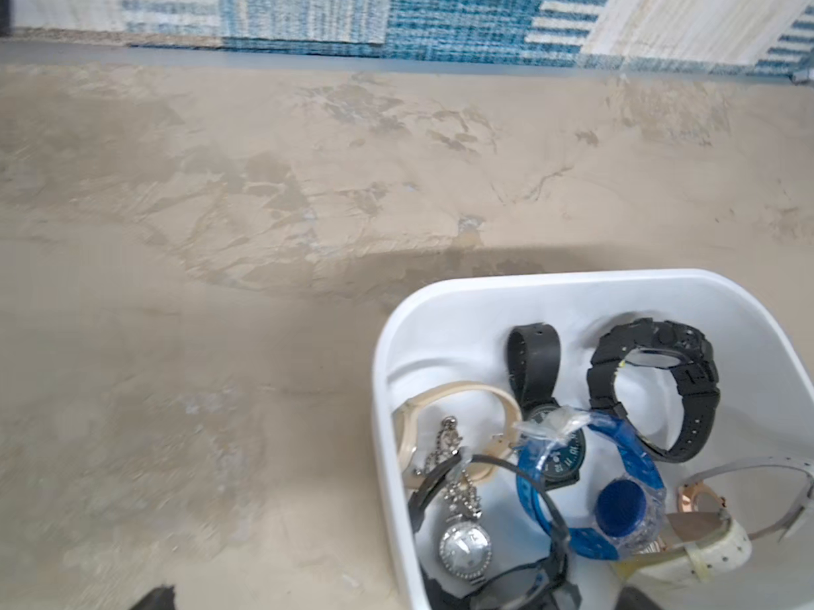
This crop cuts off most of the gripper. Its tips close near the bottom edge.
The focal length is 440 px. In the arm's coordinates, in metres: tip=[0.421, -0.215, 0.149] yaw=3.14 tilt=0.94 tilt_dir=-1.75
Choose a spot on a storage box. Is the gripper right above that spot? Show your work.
Storage box: pixel (442, 340)
Where the gripper would land: (330, 594)
Gap right in the picture ≈ 0.052 m
Gap up in the picture ≈ 0.119 m
Picture right, in the arm's axes = (cos(yaw), sin(yaw)) = (cos(3.14), sin(3.14)) = (-1.000, 0.002)
Picture up, in the arm's axes = (-sin(yaw), cos(yaw)) = (-0.002, -1.000)
Move = gap right · picture right + gap up · picture up = 0.052 · (-1.000, 0.002) + 0.119 · (-0.002, -1.000) = (-0.052, -0.119) m
New position = tip + move = (0.421, -0.215) + (-0.052, -0.119) = (0.369, -0.334) m
Distance to move = √((-0.052)² + (-0.119)²) = 0.130 m
Lined up (within 0.02 m)? 0.130 ≥ 0.02, so no
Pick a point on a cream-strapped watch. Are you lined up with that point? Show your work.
Cream-strapped watch: pixel (407, 414)
Where the gripper would land: (330, 594)
Gap right in the picture ≈ 0.028 m
Gap up in the picture ≈ 0.073 m
Picture right, in the arm's axes = (cos(yaw), sin(yaw)) = (cos(3.14), sin(3.14)) = (-1.000, 0.002)
Picture up, in the arm's axes = (-sin(yaw), cos(yaw)) = (-0.002, -1.000)
Move = gap right · picture right + gap up · picture up = 0.028 · (-1.000, 0.002) + 0.073 · (-0.002, -1.000) = (-0.028, -0.073) m
New position = tip + move = (0.421, -0.215) + (-0.028, -0.073) = (0.393, -0.288) m
Distance to move = √((-0.028)² + (-0.073)²) = 0.078 m
Lined up (within 0.02 m)? 0.078 ≥ 0.02, so no
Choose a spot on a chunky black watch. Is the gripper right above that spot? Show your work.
Chunky black watch: pixel (645, 343)
Where the gripper would land: (330, 594)
Gap right in the picture ≈ 0.166 m
Gap up in the picture ≈ 0.119 m
Picture right, in the arm's axes = (cos(yaw), sin(yaw)) = (cos(3.14), sin(3.14)) = (-1.000, 0.002)
Picture up, in the arm's axes = (-sin(yaw), cos(yaw)) = (-0.002, -1.000)
Move = gap right · picture right + gap up · picture up = 0.166 · (-1.000, 0.002) + 0.119 · (-0.002, -1.000) = (-0.166, -0.119) m
New position = tip + move = (0.421, -0.215) + (-0.166, -0.119) = (0.255, -0.334) m
Distance to move = √((-0.166)² + (-0.119)²) = 0.204 m
Lined up (within 0.02 m)? 0.204 ≥ 0.02, so no
